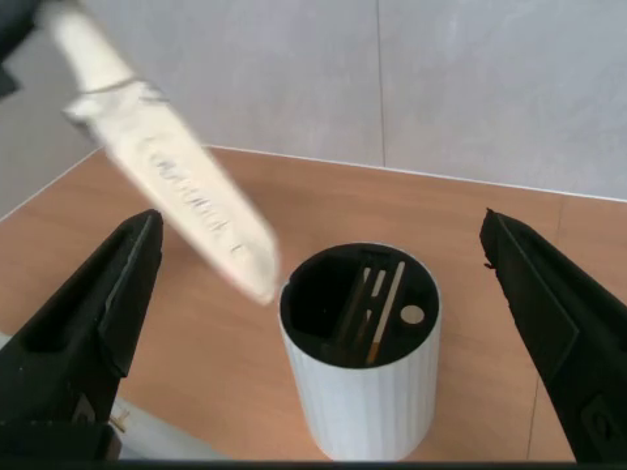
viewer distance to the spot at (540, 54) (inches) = 24.1
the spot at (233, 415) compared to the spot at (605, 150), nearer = spot at (233, 415)
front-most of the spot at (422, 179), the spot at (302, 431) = spot at (302, 431)
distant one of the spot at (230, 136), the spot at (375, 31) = spot at (230, 136)
